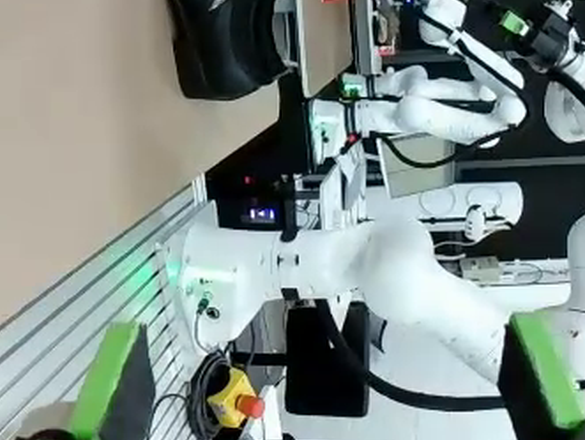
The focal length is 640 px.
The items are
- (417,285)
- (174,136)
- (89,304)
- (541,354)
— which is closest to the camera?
(541,354)

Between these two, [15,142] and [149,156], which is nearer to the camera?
[15,142]

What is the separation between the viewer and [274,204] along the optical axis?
2966 mm

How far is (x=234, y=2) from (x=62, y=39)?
0.236 m

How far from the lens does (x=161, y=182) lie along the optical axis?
0.647 m

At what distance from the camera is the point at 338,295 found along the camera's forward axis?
0.984 m

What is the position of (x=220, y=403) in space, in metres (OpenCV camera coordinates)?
(-0.123, 0.310, 1.049)

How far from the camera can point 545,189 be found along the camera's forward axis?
15.712 feet

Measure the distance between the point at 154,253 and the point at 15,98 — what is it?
0.549 m

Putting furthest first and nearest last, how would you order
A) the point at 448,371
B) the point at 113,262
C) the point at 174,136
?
the point at 448,371 → the point at 113,262 → the point at 174,136

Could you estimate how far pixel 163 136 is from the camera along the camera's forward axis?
2.141 ft

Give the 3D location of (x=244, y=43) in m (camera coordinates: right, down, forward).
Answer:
(-0.052, -0.187, 0.662)

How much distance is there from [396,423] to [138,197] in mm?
3343

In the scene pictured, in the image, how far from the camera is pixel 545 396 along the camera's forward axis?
120 mm

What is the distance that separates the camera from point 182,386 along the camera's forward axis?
3.301ft

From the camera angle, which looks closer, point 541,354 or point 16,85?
point 541,354

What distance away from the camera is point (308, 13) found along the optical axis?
1977 millimetres

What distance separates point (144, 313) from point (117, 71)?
0.438m

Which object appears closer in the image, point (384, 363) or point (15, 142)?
point (15, 142)

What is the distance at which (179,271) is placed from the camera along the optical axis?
3.178 ft

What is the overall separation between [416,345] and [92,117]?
13.280 ft

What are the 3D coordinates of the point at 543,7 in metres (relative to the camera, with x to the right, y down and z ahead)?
(0.394, -0.329, 0.915)

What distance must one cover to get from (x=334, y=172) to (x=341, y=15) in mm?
848
